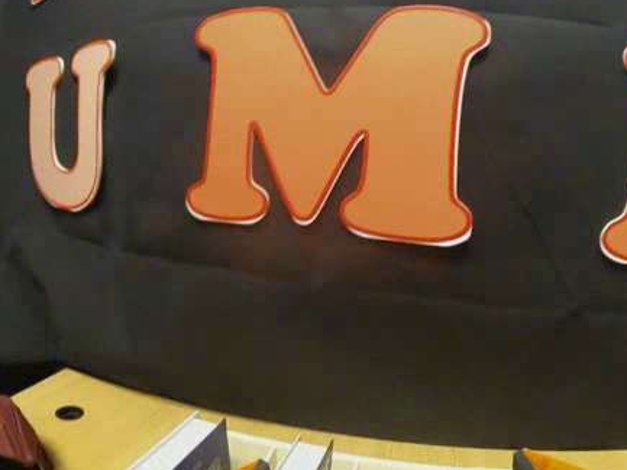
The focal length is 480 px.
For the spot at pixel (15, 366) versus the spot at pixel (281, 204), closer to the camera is the spot at pixel (281, 204).
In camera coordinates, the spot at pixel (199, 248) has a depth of 620 mm.
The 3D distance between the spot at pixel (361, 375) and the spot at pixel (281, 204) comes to 278 mm.
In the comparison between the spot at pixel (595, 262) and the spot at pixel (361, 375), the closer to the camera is the spot at pixel (595, 262).
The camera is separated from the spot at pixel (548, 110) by 427 mm.
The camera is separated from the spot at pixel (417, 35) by 451 mm.
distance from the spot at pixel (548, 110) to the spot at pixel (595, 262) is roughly 198 mm
